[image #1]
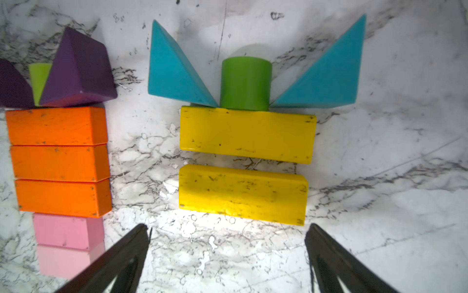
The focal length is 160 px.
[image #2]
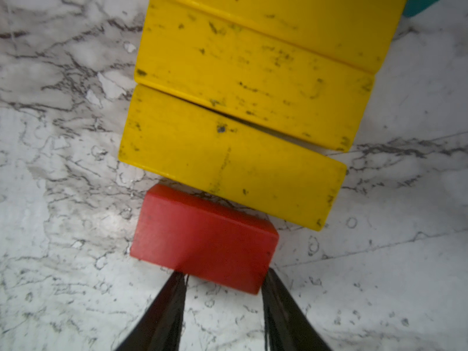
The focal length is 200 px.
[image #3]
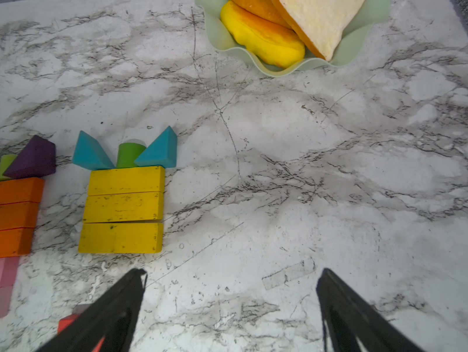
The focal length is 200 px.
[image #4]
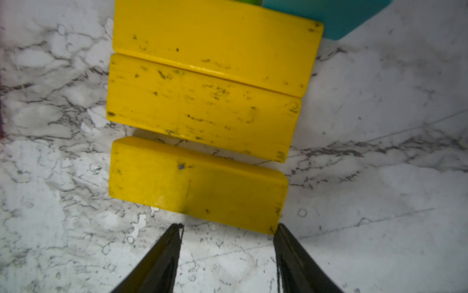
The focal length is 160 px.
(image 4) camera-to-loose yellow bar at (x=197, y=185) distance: 85 mm
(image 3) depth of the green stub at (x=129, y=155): 246 mm
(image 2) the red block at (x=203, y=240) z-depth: 86 mm
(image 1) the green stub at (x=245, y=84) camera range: 104 mm
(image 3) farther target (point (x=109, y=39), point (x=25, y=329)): point (x=109, y=39)
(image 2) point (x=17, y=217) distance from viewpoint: 95 mm
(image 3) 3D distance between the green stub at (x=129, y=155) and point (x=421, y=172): 349 mm
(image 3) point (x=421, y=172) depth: 230 mm
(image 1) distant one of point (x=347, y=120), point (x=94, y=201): point (x=94, y=201)
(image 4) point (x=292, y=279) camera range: 77 mm
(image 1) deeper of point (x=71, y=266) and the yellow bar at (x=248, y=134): point (x=71, y=266)
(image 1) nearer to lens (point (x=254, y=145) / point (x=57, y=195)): point (x=254, y=145)
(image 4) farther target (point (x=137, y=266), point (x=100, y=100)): point (x=100, y=100)
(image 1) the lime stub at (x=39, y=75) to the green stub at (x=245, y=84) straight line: 160 mm
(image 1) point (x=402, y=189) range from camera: 111 mm
